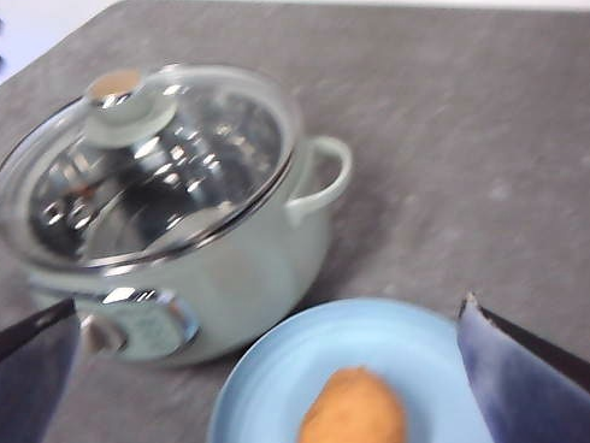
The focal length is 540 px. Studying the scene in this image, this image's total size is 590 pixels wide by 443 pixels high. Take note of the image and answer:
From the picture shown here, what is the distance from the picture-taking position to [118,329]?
0.357 m

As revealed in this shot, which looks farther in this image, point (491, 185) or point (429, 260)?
point (491, 185)

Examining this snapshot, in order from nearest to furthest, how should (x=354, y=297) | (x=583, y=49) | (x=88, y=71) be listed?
1. (x=354, y=297)
2. (x=583, y=49)
3. (x=88, y=71)

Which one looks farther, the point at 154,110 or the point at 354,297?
the point at 354,297

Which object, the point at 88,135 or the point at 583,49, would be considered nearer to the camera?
the point at 88,135

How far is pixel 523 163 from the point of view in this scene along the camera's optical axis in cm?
51.6

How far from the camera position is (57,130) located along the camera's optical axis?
1.482 feet

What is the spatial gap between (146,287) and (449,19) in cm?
58.0

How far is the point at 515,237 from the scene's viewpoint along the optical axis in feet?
1.506

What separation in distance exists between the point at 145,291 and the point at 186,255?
0.037m

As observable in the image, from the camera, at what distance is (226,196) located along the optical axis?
49.9 cm

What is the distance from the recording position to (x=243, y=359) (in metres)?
0.395

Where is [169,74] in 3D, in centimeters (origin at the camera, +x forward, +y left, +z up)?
(46.4, 10.9, 12.8)

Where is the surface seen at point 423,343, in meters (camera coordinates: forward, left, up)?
(0.399, -0.092, -0.088)

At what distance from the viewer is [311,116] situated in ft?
2.083

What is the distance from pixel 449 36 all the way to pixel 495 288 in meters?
0.393

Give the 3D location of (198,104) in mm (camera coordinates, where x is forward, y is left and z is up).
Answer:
(464, 84, 102)

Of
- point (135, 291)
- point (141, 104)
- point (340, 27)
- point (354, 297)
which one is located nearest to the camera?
point (135, 291)

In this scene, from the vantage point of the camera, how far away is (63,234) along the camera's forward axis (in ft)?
1.383

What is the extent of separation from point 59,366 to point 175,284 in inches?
8.98

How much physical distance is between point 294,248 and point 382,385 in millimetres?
110

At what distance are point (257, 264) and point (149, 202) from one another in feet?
0.609

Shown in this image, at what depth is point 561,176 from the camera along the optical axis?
1.626 ft
